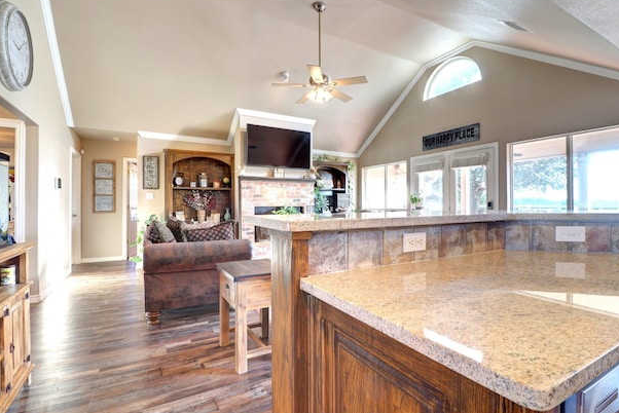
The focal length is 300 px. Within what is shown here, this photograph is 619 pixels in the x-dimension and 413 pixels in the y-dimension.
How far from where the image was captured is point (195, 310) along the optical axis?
322cm

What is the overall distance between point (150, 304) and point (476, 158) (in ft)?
16.1

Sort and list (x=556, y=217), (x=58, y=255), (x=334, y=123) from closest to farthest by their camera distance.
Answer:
(x=556, y=217), (x=58, y=255), (x=334, y=123)

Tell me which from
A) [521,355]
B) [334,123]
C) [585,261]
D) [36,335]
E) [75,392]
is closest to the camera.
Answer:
[521,355]

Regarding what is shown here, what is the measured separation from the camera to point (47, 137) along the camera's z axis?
12.2 feet

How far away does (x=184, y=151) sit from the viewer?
543cm

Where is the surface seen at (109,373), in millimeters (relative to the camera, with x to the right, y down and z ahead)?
(-1351, 1127, 2044)

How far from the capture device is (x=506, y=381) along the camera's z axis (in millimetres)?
424

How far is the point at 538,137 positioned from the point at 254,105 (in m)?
4.31

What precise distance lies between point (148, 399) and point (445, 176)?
5.13m

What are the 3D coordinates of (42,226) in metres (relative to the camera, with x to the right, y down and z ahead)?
(-3.16, 0.24, 3.57)

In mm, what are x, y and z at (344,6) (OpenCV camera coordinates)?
(436, -2458, 3668)

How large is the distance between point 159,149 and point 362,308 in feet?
18.5

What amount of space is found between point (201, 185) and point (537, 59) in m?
5.56

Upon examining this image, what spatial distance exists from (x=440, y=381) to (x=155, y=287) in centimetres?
283

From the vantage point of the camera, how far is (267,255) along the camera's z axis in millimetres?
5511

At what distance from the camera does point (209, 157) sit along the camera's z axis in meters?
5.71

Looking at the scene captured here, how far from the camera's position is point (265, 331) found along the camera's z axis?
2487 millimetres

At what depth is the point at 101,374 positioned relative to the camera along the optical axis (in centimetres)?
203

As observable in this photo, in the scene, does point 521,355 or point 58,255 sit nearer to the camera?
point 521,355

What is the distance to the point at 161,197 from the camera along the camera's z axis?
5375 millimetres

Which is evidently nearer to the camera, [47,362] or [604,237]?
[604,237]

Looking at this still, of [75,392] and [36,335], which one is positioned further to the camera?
[36,335]
